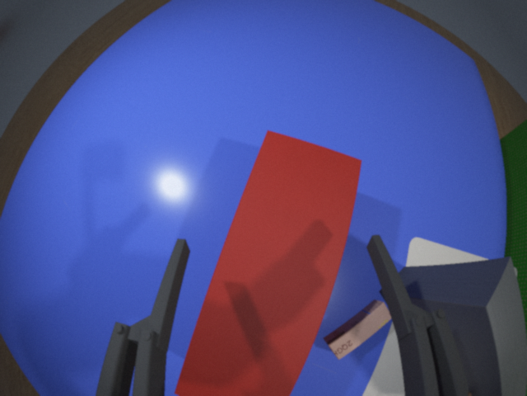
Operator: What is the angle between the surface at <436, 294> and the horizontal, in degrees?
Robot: 90
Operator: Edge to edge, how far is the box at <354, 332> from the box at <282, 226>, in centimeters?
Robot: 2.8
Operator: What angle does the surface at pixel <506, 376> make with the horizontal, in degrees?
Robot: 0
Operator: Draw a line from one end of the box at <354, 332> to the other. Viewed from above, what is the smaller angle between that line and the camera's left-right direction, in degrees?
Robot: 32
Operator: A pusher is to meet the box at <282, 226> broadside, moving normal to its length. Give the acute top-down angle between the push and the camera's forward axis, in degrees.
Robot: 71
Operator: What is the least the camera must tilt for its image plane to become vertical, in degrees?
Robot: 73
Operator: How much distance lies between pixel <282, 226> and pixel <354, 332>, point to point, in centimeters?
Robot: 12.4
